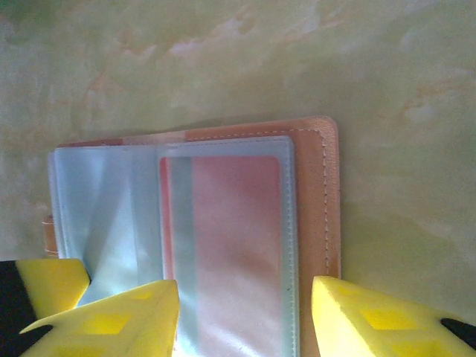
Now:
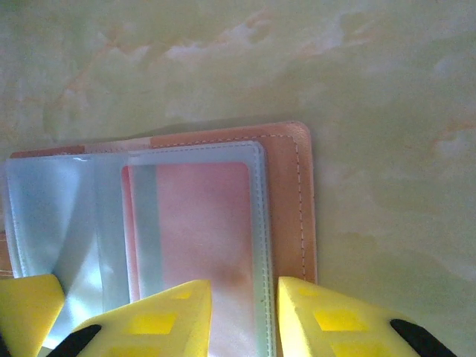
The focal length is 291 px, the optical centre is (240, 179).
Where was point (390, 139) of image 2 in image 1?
[366, 110]
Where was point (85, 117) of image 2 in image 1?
[105, 114]
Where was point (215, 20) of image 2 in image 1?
[209, 17]
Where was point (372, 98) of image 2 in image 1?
[348, 74]
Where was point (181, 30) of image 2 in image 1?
[181, 29]
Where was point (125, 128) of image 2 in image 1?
[138, 120]
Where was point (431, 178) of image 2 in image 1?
[404, 144]
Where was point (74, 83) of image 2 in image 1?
[95, 84]
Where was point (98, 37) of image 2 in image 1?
[113, 42]
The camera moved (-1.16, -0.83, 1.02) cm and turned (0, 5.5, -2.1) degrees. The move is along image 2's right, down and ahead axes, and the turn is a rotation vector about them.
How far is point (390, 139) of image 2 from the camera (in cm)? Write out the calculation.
Match in image 1: (366, 110)
Lens distortion: small
With the camera's turn undone = (366, 110) rotated by (0, -5.5, 2.1) degrees = (336, 116)
Parallax in x = 336 - 390 = -54 px
Pixels from centre = 336 - 240 = 96 px
Depth = (focal length × move right - pixels from centre × move ahead) / parallax = (291 × (-1.16) - 96 × 1.02) / (-54) = (-337.56 - 97.92) / (-54) = -435.48 / (-54) = 8.1 cm
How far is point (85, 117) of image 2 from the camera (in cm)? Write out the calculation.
Match in image 1: (105, 114)
Lens distortion: small
With the camera's turn undone = (105, 114) rotated by (0, -5.5, 2.1) degrees = (72, 105)
Parallax in x = 72 - 85 = -13 px
Pixels from centre = 72 - 240 = -168 px
Depth = (focal length × move right - pixels from centre × move ahead) / parallax = (291 × (-1.16) - (-168) × 1.02) / (-13) = (-337.56 - (-171.36)) / (-13) = -166.2 / (-13) = 12.8 cm
